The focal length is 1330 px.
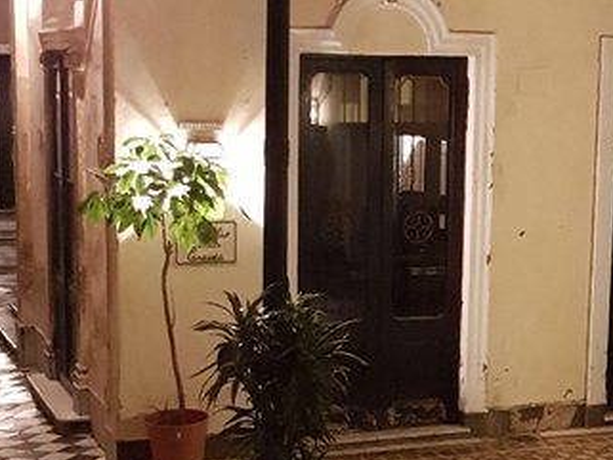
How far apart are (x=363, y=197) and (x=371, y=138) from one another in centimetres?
40

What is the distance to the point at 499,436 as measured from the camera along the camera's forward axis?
9330 millimetres

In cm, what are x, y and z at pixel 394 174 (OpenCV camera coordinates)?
(60, -38, 912)

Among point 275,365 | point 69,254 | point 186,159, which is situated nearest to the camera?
point 275,365

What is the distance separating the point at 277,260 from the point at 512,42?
3.16 metres

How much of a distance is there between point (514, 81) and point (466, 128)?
46cm

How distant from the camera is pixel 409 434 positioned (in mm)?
9144

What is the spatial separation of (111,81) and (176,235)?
105cm

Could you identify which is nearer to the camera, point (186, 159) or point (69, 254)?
point (186, 159)

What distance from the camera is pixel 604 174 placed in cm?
934

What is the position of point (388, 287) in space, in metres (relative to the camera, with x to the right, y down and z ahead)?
(0.56, 0.39, 9.17)

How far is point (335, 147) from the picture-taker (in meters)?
9.00

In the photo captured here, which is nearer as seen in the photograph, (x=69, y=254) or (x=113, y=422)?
(x=113, y=422)

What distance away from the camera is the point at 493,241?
9148mm

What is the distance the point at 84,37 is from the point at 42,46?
4.38 feet

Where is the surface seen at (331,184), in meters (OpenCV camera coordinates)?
(0.17, -0.31, 9.00)

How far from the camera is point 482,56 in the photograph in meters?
9.06

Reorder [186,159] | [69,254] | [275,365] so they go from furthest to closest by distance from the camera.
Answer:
[69,254], [186,159], [275,365]

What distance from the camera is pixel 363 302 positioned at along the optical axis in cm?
914

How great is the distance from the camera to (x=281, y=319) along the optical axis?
639 cm

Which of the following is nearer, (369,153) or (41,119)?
(369,153)

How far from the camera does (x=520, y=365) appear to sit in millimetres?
9317

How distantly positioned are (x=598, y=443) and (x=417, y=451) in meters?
1.31
